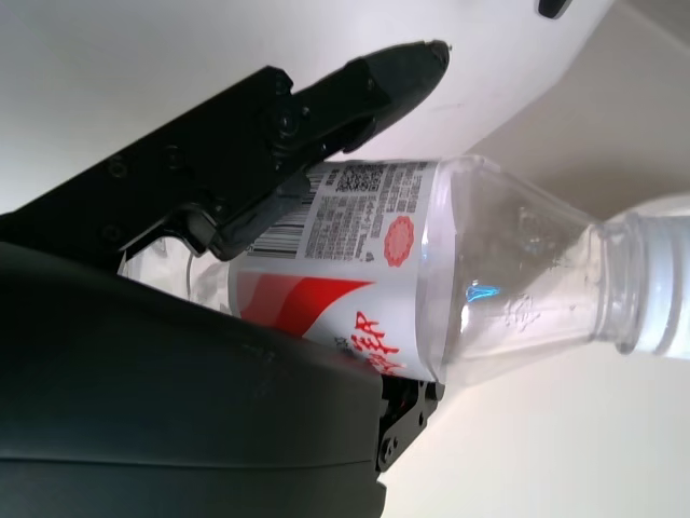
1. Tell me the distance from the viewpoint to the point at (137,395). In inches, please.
About 2.1 inches
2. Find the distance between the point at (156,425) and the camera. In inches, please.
About 2.2 inches
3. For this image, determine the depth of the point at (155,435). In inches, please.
About 2.1 inches
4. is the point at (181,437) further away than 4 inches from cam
Nope
